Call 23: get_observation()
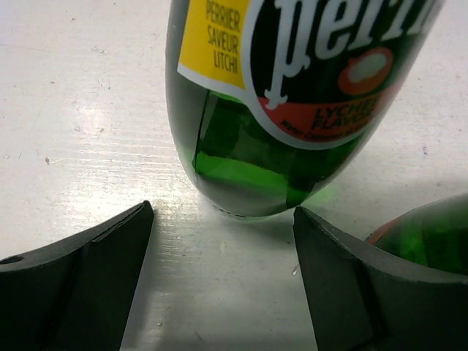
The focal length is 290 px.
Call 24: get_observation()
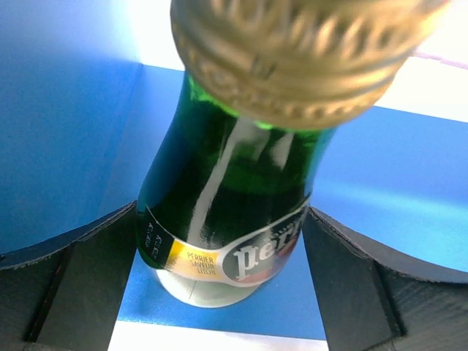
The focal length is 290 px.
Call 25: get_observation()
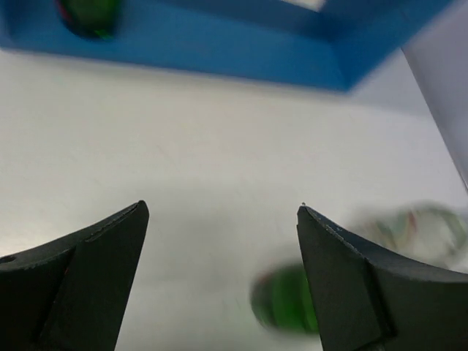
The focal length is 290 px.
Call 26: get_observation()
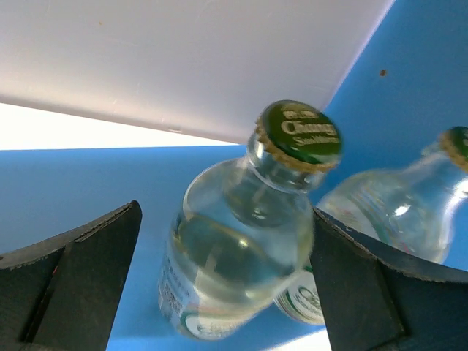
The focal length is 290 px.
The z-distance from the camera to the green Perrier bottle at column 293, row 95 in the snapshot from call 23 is 6.3 cm.
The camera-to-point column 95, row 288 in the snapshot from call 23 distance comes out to 9.1 cm.
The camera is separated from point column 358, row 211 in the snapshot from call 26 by 13.9 cm.
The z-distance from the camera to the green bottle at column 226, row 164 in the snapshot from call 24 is 8.4 cm.
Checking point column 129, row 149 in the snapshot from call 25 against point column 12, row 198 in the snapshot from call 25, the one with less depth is point column 12, row 198 in the snapshot from call 25.
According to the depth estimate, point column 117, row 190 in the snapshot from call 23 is 15.7 cm from the camera.
